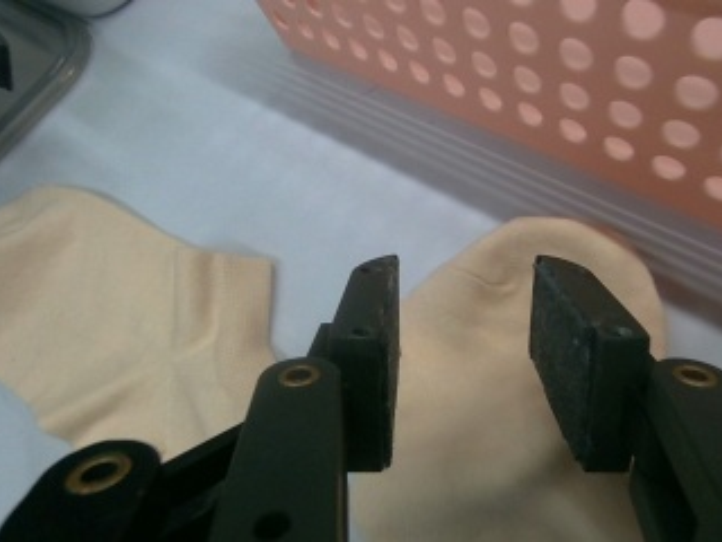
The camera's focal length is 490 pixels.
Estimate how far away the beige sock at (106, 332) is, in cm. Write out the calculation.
Real size ≈ 8.5 cm
Edge pixels: (66, 439), (148, 226)
Size in pixels = √((148 - 66)² + (439 - 226)²) = 228 px
Depth = focal length · real size / size in pixels = 490 · 8.5 / 228 = 18.3 cm
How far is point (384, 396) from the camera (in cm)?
7.6
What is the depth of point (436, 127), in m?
0.194
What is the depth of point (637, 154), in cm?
14.4
